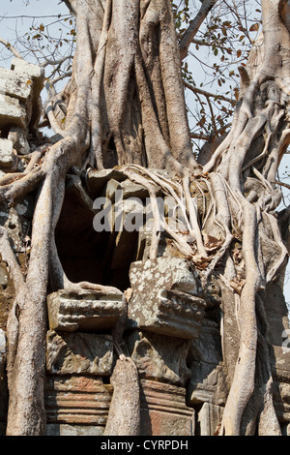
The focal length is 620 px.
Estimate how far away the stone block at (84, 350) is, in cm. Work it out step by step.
Edge pixels: (46, 352), (113, 354)
True span ≈ 36.3 cm
Apparent span = √((113 − 46)² + (354 − 352)²) = 67 px
Distance from the camera = focal length × true span ÷ apparent span = 620 × 36.3 ÷ 67 = 335.9 cm
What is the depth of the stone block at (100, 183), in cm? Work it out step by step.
Edge pixels: (87, 190), (119, 170)
True span ≈ 27.5 cm
Apparent span = √((119 − 87)² + (190 − 170)²) = 38 px
Distance from the camera = focal length × true span ÷ apparent span = 620 × 27.5 ÷ 38 = 448.7 cm
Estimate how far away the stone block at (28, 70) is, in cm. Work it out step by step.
Edge pixels: (12, 59), (44, 80)
True span ≈ 28.8 cm
Apparent span = √((44 − 12)² + (80 − 59)²) = 38 px
Distance from the camera = focal length × true span ÷ apparent span = 620 × 28.8 ÷ 38 = 469.9 cm
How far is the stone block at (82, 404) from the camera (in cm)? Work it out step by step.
Edge pixels: (45, 401), (110, 401)
True span ≈ 34.4 cm
Apparent span = 110 − 45 = 65 px
Distance from the camera = focal length × true span ÷ apparent span = 620 × 34.4 ÷ 65 = 328.1 cm
